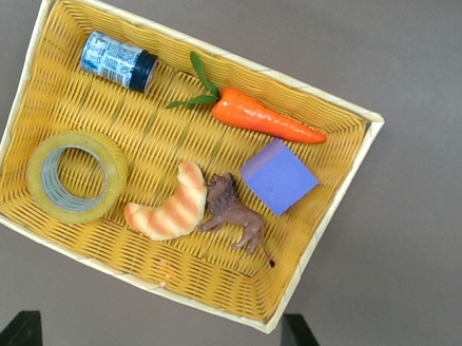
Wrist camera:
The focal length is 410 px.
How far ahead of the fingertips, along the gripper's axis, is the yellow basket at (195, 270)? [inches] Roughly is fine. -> ~14in
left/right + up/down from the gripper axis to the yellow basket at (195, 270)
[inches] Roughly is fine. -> right by 1in, then down by 4in
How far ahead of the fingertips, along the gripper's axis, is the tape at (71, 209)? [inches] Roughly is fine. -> ~13in
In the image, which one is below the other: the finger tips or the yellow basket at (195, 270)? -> the finger tips
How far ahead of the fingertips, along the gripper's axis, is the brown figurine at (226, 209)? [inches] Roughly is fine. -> ~13in
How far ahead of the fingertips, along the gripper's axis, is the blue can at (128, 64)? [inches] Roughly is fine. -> ~12in
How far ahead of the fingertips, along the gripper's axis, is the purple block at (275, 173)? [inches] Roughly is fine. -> ~12in
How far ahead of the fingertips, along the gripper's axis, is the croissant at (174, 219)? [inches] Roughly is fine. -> ~13in
